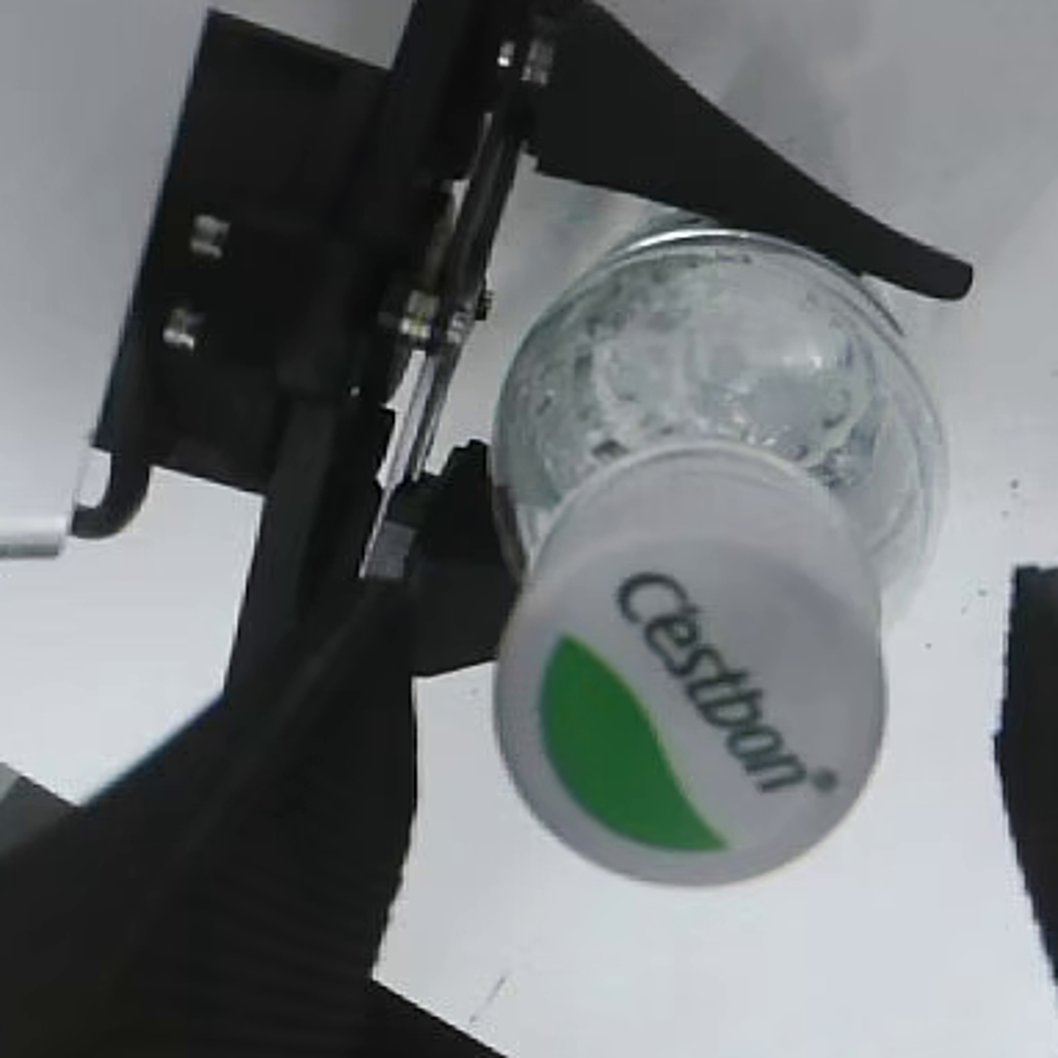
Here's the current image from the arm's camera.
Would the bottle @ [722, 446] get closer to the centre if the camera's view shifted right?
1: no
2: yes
2: yes
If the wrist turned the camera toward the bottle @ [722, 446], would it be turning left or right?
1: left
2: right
2: right
